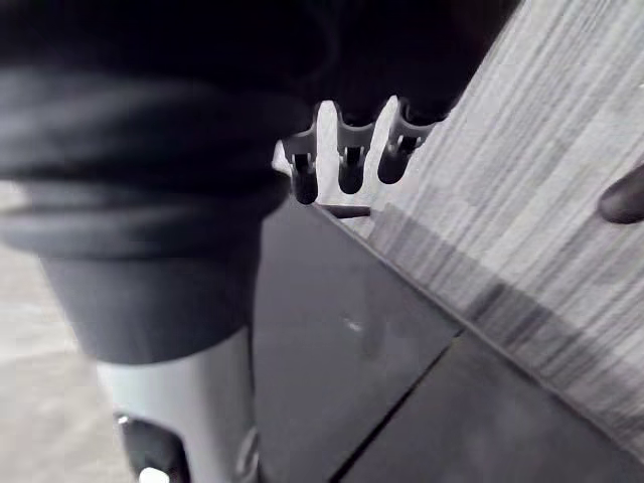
Question: distance camera the point at (261,360)
Answer: 264mm

Question: Checking: how far is the point at (260,347) from my camera right now?
Answer: 273mm

Question: Now determine: the point at (364,397) or the point at (515,146), which is farther from the camera?
Answer: the point at (515,146)

Question: Please tell me the depth of the point at (566,112) as seen from the camera.
Answer: 488mm

Question: Straight-line distance, the point at (322,333) to the point at (260,347)?
Answer: 71mm

Question: How far does the point at (565,250) lie from the point of view of this shot?
Answer: 524mm

